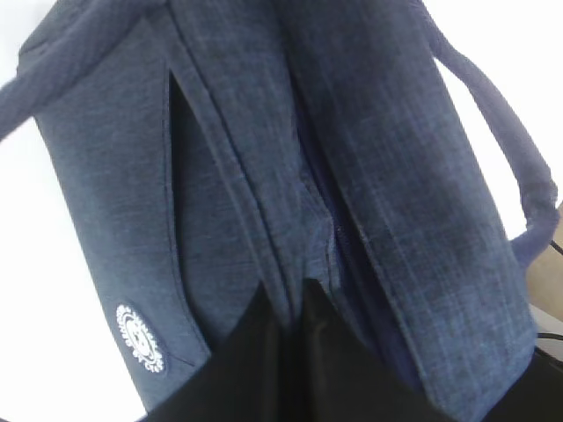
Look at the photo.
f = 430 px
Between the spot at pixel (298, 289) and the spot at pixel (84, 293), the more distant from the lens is the spot at pixel (84, 293).
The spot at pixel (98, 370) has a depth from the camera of 26.6cm.
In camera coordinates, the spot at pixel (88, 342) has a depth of 26.5cm.
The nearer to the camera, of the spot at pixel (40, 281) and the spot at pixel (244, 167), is the spot at pixel (244, 167).
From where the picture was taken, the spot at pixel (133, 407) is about 27.0cm away.
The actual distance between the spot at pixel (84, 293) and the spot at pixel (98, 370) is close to 4.8cm.
